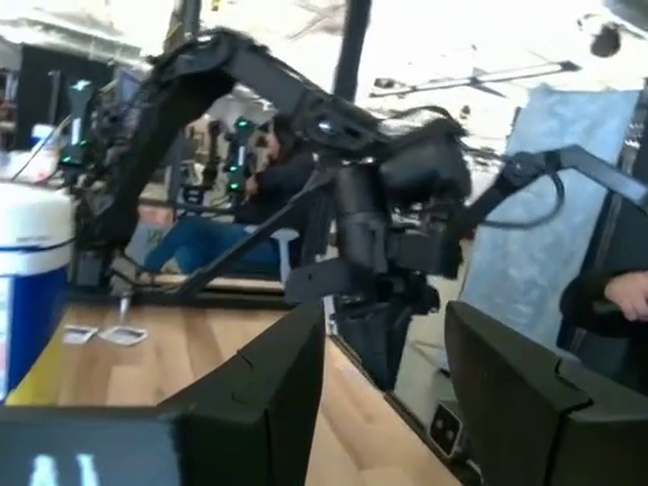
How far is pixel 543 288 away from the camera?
1773 millimetres

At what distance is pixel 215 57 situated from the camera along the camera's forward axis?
49.3 cm

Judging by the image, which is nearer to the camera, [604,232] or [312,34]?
[604,232]

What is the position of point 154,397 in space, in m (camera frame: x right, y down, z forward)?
(-0.188, 0.172, 0.497)

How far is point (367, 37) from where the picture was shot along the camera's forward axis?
2.491 ft

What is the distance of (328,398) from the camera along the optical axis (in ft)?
1.81

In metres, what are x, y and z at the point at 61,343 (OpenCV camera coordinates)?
(-0.224, 0.086, 0.388)

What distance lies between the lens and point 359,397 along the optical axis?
0.57m

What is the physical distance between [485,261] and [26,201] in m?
2.05

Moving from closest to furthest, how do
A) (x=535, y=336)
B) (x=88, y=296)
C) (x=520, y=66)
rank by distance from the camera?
(x=88, y=296)
(x=535, y=336)
(x=520, y=66)

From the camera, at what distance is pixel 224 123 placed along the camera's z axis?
2.19 m

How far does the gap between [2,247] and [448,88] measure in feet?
12.76

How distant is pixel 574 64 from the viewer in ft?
10.02

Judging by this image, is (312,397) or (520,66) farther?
(520,66)

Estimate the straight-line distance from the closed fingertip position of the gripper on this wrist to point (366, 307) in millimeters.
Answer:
274

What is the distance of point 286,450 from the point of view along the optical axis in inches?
2.64

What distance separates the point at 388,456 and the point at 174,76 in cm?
49.1

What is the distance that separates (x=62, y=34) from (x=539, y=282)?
4057 millimetres

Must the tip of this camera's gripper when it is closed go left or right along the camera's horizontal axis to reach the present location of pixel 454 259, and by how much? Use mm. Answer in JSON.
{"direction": "right", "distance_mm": 99}

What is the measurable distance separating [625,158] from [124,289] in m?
1.65

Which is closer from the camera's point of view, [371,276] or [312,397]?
[312,397]

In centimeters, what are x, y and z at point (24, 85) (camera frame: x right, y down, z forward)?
(-190.6, -100.6, 292.2)

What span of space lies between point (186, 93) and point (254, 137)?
5.084ft

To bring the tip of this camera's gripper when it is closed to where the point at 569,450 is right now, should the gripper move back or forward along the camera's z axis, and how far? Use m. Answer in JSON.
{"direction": "back", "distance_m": 0.052}

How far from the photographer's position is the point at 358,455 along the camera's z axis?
17.61 inches

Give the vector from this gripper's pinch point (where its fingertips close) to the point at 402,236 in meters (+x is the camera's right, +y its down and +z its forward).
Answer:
(0.052, -0.025, 0.271)

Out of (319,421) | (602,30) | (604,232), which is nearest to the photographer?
(319,421)
